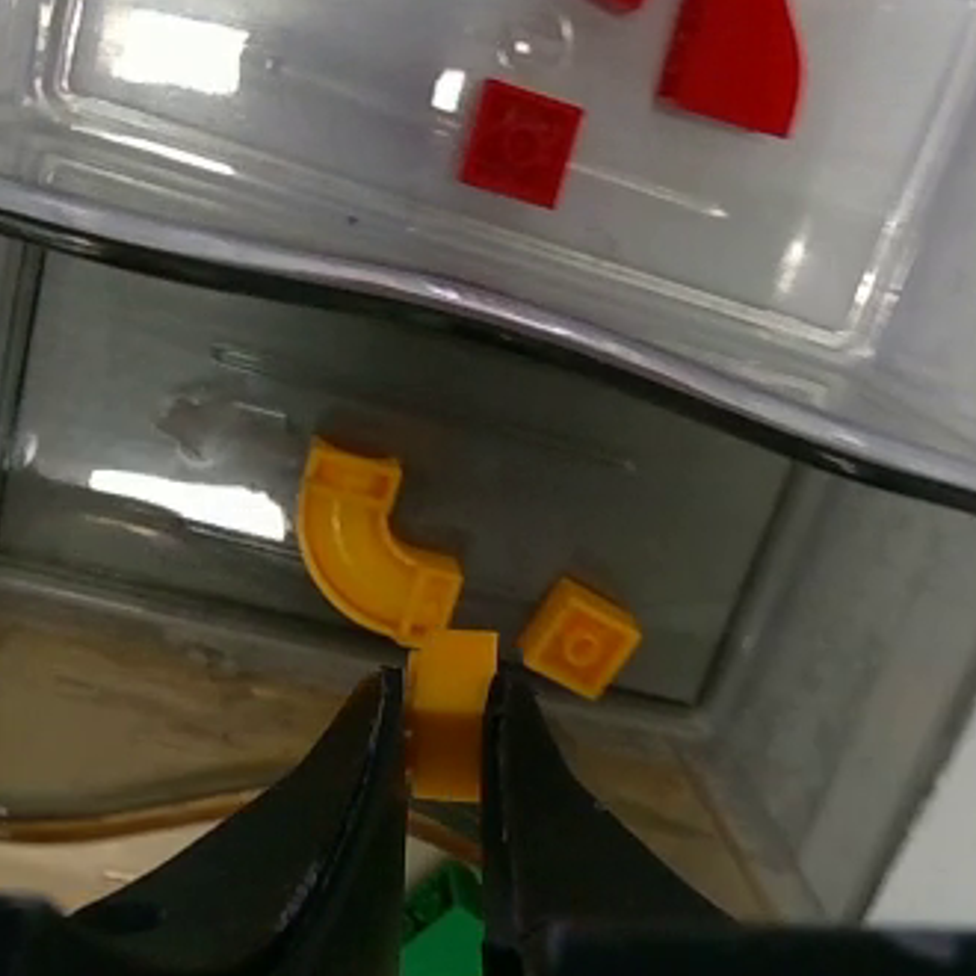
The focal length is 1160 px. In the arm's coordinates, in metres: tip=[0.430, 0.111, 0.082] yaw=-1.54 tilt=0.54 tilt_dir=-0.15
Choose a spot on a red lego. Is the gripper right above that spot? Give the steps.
Red lego: pixel (522, 137)
Spot straight below the gripper: (449, 697)
Offset right in the image ≈ 0.015 m
Offset up in the image ≈ 0.069 m
Image right, in the arm's axes = (cos(yaw), sin(yaw)) = (cos(-1.54), sin(-1.54)) = (0.031, -1.000)
Image up, in the arm's axes = (-sin(yaw), cos(yaw)) = (1.000, 0.031)
Move = offset right × image right + offset up × image up = 0.015 × (0.031, -1.000) + 0.069 × (1.000, 0.031) = (0.069, -0.013) m
Target = tip + move = (0.430, 0.111) + (0.069, -0.013) = (0.499, 0.098) m
Length of the move = √(0.069² + (-0.013)²) = 0.070 m
Lined up (within 0.02 m)? 0.070 ≥ 0.02, so no
